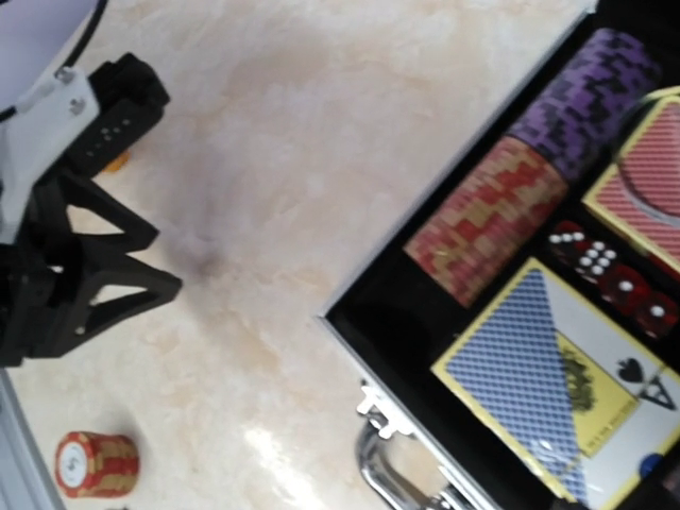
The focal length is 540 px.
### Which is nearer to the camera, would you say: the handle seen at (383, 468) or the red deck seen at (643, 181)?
red deck

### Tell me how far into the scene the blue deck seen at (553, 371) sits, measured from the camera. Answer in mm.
202

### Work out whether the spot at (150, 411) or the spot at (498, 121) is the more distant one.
spot at (150, 411)

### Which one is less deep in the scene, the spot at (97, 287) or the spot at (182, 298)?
spot at (97, 287)

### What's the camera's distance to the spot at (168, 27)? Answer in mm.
443

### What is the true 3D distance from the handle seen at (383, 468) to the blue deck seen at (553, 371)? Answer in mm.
92

